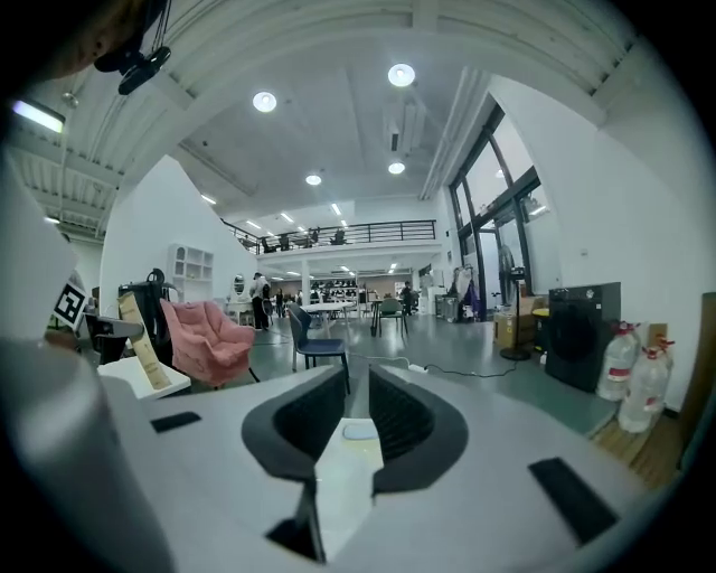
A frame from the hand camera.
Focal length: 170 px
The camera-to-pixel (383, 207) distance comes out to 6.38 m.
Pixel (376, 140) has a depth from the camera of 4.43 m.
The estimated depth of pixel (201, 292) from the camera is 2.78 m.
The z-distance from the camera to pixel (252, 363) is 1.97 m.
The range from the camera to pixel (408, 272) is 7.56 m.
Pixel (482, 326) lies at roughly 3.20 m from the camera.
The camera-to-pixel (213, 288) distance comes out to 3.08 m.
